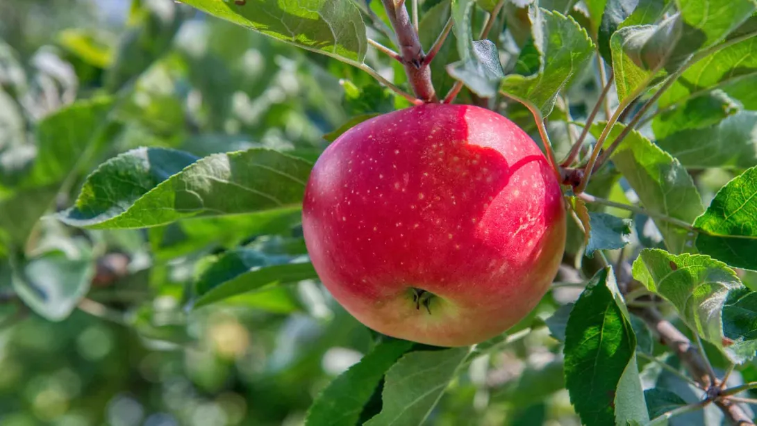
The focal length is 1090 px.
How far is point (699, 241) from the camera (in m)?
0.317
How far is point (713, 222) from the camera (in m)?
0.312
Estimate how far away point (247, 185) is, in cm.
34.2
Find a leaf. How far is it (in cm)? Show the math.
Pixel: (185, 189)
Edges: (58, 216), (308, 173)
Span in the image = √((308 − 58)² + (216 − 173)²) = 254 px
Real span ≈ 7.8 cm
Depth = focal length × real span / span in the image = 1090 × 7.8 / 254 = 33.5 cm
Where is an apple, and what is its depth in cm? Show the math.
Pixel: (435, 224)
Edges: (303, 206), (564, 240)
Span in the image = √((564 − 303)² + (240 − 206)²) = 263 px
Real span ≈ 7.2 cm
Depth = focal length × real span / span in the image = 1090 × 7.2 / 263 = 29.8 cm
